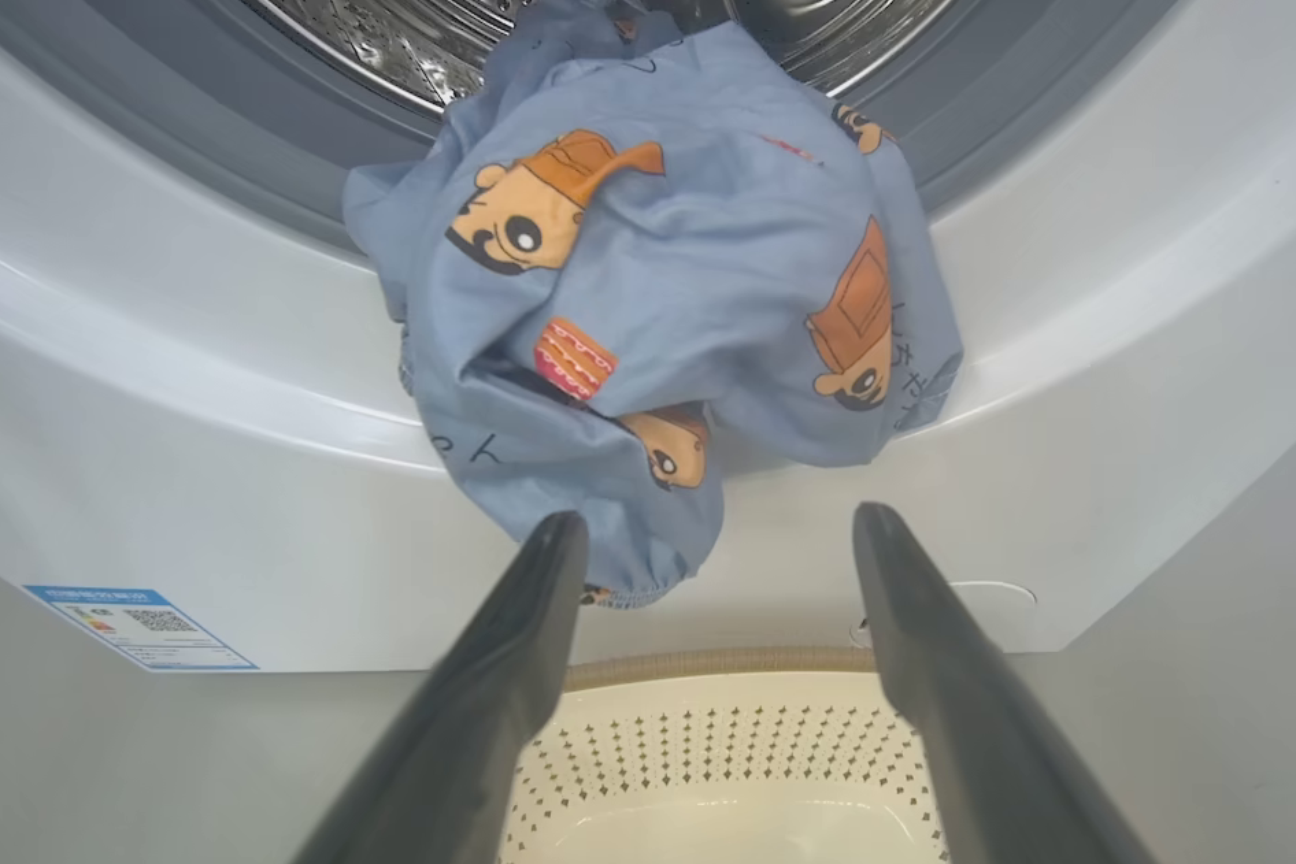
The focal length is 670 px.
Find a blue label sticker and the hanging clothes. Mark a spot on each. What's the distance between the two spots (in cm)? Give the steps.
Blue label sticker: at (136, 625), depth ≈ 32.1 cm
Hanging clothes: at (673, 273), depth ≈ 14.7 cm
Difference across the image ≈ 31.9 cm
Depth difference = 32.1 - 14.7 = 17.4 cm
Straight-line distance = √(difference across the image² + depth difference²) = √(31.9² + 17.4²) = 36.3 cm
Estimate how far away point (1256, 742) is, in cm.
40.3
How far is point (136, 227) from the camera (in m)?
0.18
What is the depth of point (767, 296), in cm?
15.3
